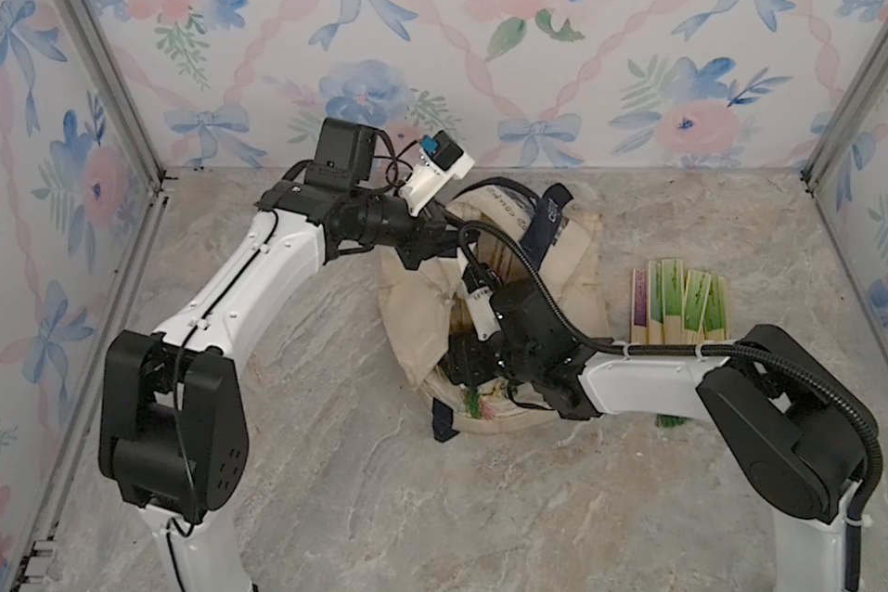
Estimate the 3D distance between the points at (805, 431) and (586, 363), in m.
0.232
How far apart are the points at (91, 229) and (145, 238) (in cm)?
10.7
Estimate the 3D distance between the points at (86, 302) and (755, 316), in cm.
102.5
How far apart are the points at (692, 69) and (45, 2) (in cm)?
96.7
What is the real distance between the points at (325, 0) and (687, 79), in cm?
58.8
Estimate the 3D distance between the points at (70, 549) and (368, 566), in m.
0.363
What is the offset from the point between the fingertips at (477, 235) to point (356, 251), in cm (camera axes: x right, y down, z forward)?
-14.0, 2.0, -4.9
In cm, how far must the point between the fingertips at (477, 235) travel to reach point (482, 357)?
15.5
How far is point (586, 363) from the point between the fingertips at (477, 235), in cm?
20.9
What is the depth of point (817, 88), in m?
1.137
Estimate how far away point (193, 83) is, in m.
1.131
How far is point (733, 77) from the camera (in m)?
1.133
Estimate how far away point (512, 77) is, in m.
1.127
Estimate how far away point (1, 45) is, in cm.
85.7
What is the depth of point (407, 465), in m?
0.906
